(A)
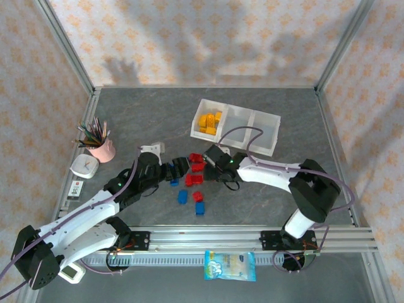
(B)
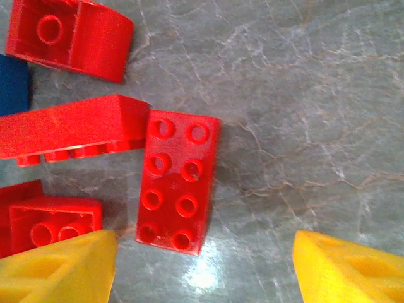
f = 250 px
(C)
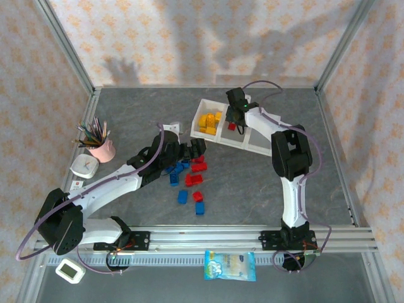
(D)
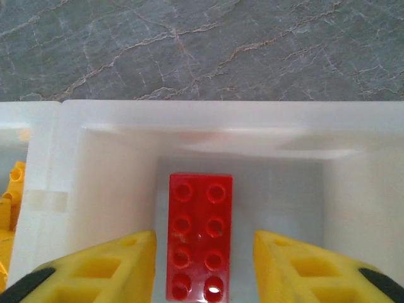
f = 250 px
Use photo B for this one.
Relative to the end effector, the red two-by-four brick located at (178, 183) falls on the left.
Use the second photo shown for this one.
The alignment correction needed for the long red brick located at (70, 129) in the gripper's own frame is 6 centimeters to the left and 3 centimeters up.
